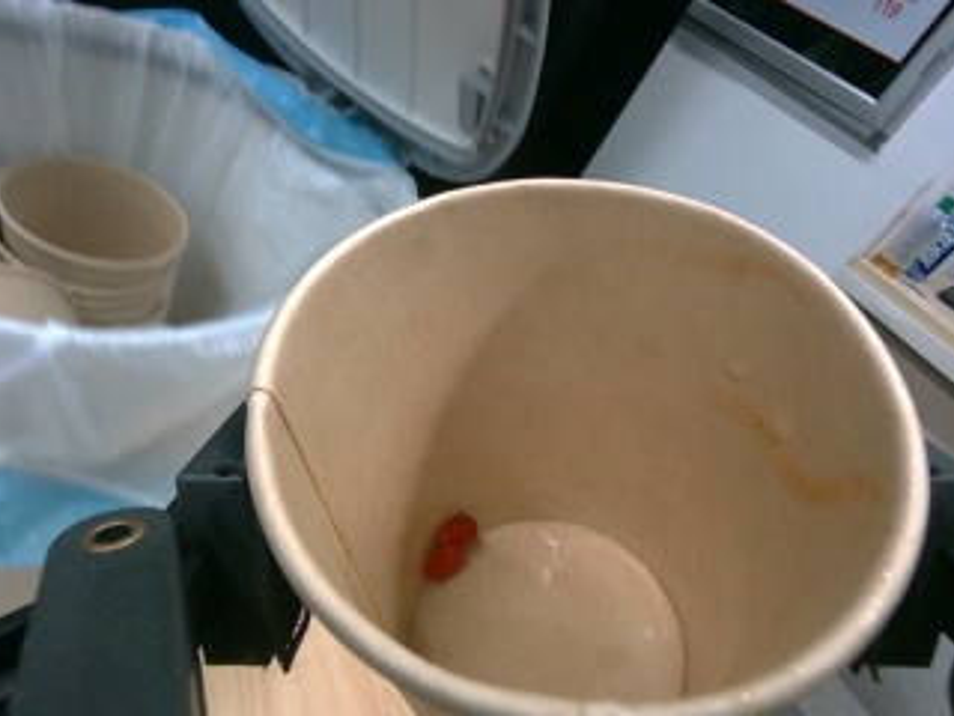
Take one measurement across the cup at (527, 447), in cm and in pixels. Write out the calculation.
True size: about 7.2 cm
Edge pixels: (248, 447), (922, 447)
Size in the image = 922 - 248 = 674 px
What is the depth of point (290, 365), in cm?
7.9
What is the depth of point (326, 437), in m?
0.089
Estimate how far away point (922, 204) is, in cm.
119.9
